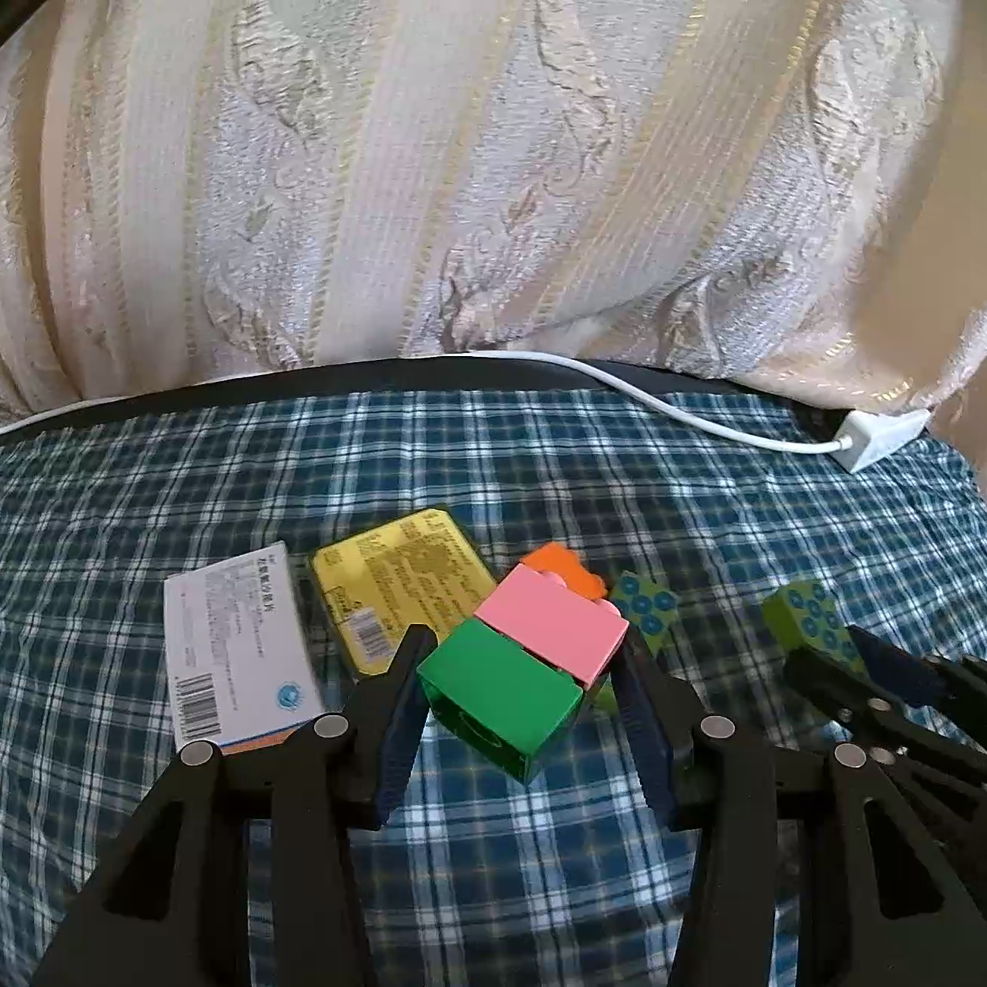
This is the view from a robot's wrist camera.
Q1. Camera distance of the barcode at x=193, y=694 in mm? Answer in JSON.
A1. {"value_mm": 135}

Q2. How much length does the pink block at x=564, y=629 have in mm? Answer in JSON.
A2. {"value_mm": 31}

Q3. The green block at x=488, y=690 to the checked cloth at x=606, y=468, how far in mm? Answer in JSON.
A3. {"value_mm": 202}

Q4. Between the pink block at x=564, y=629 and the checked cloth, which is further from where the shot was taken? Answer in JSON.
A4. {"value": "checked cloth"}

